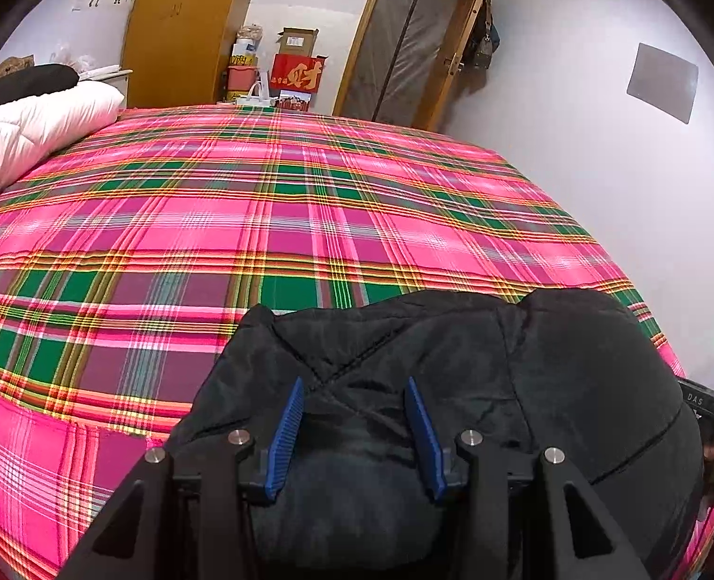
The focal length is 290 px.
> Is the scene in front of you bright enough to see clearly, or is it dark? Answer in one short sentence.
The scene is bright enough to see clearly.
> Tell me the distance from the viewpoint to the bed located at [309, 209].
About 0.332 m.
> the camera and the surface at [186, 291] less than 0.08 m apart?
No.
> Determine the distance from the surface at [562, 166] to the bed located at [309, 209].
About 1.496 m.
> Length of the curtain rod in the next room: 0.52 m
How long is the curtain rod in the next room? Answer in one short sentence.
The curtain rod in the next room is 0.52 m long.
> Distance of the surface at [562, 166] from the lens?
About 1.133 m.
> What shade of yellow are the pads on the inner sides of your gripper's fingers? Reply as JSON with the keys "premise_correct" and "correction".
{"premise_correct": false, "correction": "The pads on the gripper's fingers are blue, not yellow."}
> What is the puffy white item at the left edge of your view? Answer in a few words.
A folded quilt or pillow
